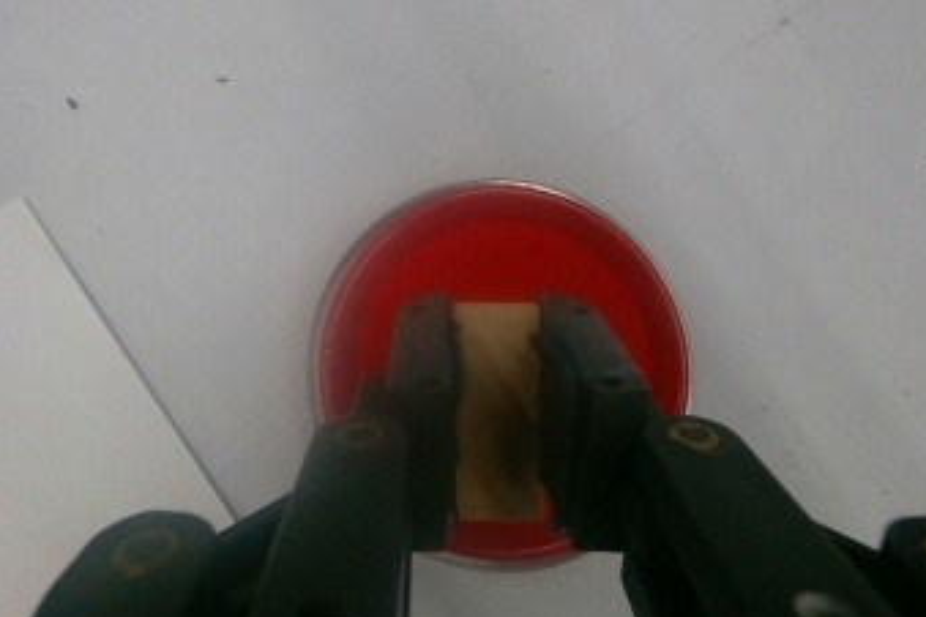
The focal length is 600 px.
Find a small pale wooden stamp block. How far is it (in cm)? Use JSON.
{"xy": [501, 416], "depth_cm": 9.3}
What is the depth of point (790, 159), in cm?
14.9
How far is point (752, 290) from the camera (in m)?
0.14
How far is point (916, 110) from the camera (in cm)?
15.6
